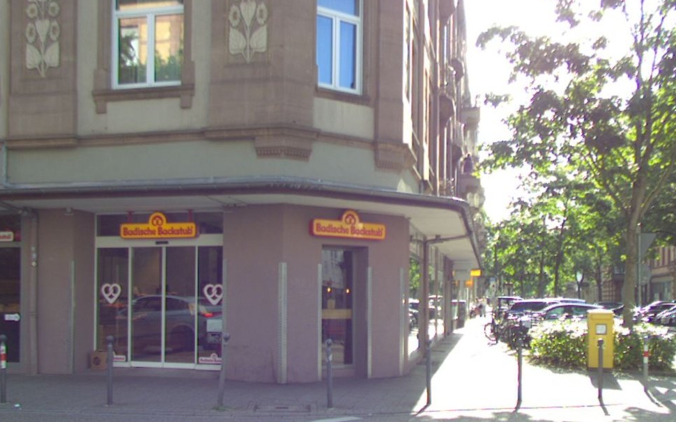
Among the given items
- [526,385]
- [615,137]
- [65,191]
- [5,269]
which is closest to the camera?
[65,191]

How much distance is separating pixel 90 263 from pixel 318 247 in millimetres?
4414

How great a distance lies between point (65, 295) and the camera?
12.4 metres

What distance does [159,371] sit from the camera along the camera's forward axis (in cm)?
1243

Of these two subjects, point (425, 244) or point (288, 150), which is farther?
point (425, 244)

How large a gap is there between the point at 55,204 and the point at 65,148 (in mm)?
1281

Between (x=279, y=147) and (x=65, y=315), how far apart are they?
15.9 feet

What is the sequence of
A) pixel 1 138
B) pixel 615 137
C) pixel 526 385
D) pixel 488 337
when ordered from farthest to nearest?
pixel 488 337, pixel 615 137, pixel 1 138, pixel 526 385

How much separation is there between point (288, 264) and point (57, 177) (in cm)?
470

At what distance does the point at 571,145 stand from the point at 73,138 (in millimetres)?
12398

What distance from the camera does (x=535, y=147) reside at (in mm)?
17334

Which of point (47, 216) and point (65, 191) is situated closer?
point (65, 191)

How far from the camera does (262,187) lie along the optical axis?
35.1 ft

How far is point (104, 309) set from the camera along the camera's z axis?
13.0m

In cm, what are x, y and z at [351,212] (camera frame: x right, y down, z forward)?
(24, 3, 1233)

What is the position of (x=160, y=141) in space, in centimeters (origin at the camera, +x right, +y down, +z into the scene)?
(-312, -116, 1242)

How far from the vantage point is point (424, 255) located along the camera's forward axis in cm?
1686

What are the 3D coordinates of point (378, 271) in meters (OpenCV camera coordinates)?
(0.74, 1.08, 12.67)

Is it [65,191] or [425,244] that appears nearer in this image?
[65,191]

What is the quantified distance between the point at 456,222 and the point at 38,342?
828 centimetres

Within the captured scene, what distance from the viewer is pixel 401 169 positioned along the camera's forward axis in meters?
13.3

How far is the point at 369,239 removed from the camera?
41.1ft

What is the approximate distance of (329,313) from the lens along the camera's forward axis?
494 inches
